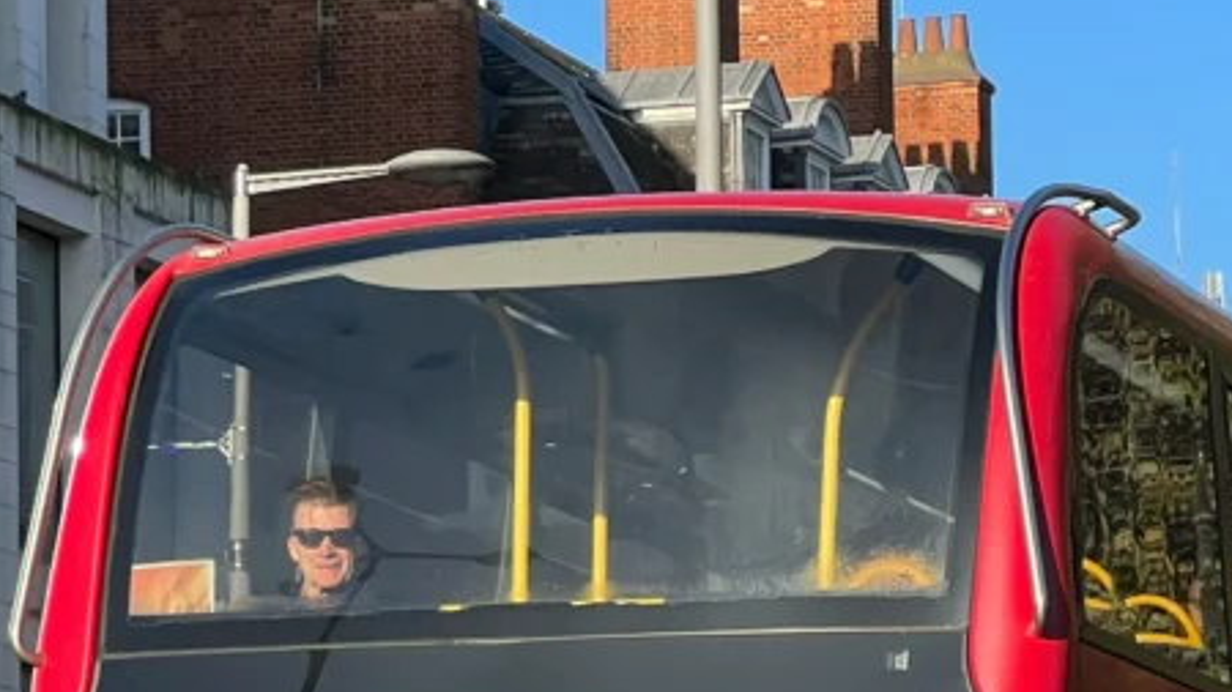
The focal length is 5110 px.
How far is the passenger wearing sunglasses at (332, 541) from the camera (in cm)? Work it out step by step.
Edge pixels: (311, 476), (338, 605)
Real span ≈ 31.1 cm
Span in pixels = sqrt((338 - 311)^2 + (605 - 476)^2) = 132 px
Depth = focal length * real span / span in pixels = 5110 * 31.1 / 132 = 1203.9 cm
